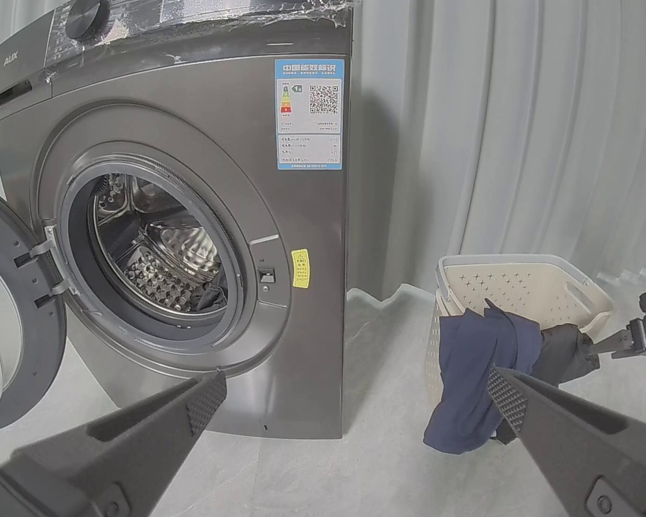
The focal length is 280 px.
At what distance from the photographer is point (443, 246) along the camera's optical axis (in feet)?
2.991

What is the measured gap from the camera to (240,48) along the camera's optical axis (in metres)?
0.217

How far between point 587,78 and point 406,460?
132.4 cm

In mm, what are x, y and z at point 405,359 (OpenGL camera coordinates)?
(237, -302, -780)

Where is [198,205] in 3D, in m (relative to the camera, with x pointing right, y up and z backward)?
(-0.146, 0.060, -0.309)

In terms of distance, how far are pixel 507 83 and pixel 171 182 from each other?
3.043ft

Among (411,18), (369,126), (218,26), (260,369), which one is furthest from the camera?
(369,126)

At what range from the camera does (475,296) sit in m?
0.650

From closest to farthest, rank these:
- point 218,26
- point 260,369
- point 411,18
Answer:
1. point 218,26
2. point 260,369
3. point 411,18

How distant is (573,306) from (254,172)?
758 millimetres

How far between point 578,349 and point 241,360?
59.9cm

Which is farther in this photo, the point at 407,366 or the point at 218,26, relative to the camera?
the point at 407,366

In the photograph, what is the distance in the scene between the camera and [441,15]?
23.09 inches

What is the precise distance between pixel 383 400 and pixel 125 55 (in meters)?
0.820

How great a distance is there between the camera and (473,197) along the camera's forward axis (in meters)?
0.868

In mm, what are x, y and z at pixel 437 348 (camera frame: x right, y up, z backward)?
(254, -207, -586)

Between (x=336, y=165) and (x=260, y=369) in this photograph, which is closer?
(x=336, y=165)

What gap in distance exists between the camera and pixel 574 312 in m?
0.518

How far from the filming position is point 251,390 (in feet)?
1.566

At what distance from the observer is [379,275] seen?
3.133ft

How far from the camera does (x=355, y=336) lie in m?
0.873

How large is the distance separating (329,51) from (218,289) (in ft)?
1.619

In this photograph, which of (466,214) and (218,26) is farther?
(466,214)
